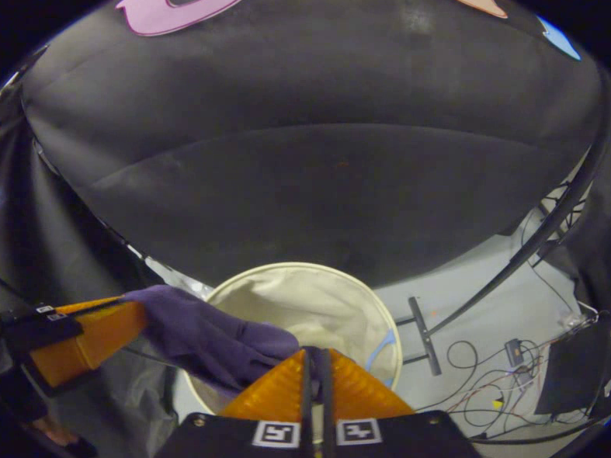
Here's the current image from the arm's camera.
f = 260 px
<question>Say the depth of the point at (155,202). (Unit: cm) Leave out the unit.</question>
<answer>52.1</answer>
<question>In this picture, how far from the camera is the point at (113,278) in cm? Leave out the unit.</question>
<answer>56.5</answer>
<question>I'd like to know the distance between the point at (163,259) and the point at (213,123). (Unit: cm) Leave out the unit.</question>
<answer>52.7</answer>
<question>the point at (213,123) or the point at (473,243) nearer to camera</question>
<answer>point at (213,123)</answer>
<question>Judge whether the point at (288,137) lies more than 76 cm away from the camera.</question>
<answer>No.</answer>
<question>What distance separates the point at (166,221) from the camera in cm? Leave out the unit.</question>
<answer>57.2</answer>
